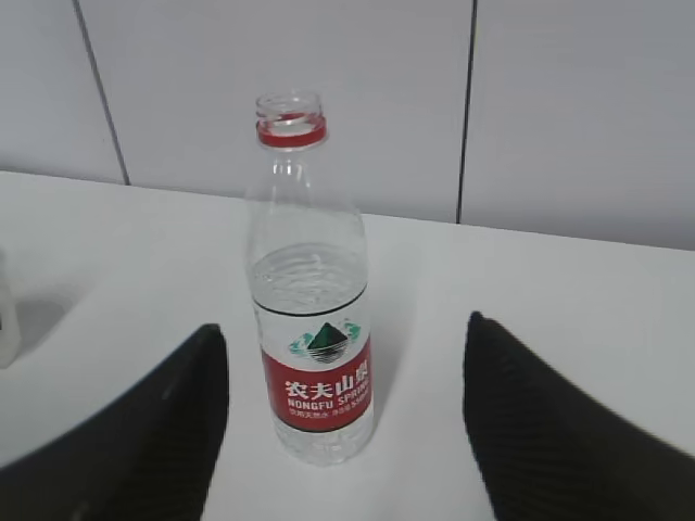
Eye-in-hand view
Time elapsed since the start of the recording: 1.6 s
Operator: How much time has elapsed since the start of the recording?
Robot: The elapsed time is 1.6 seconds.
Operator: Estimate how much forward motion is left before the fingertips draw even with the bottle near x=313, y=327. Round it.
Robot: about 0.13 m
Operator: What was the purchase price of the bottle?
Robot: The photo cannot show that.
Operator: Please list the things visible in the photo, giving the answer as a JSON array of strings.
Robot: ["clear plastic bottle with a red label", "white table surface", "light grey panels", "two black gripper fingers", "partly visible white object at the left edge"]
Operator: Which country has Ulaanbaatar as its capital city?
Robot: Mongolia
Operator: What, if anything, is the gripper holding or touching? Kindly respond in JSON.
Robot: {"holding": null, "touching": null}
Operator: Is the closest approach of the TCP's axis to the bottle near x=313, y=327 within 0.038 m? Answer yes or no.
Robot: no
